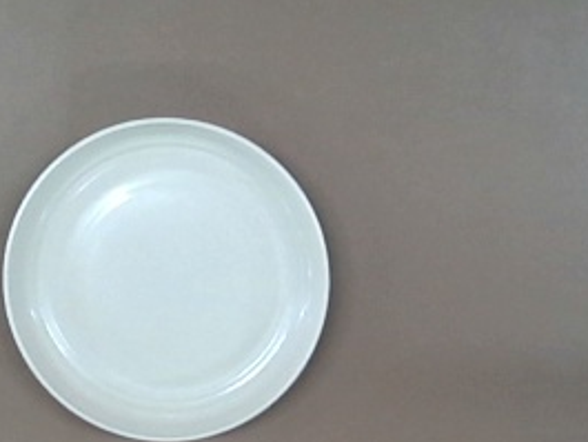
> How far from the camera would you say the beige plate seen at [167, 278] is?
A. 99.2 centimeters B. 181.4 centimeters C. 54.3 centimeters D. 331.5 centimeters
C
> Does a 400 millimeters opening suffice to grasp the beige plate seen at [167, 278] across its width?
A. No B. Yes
B
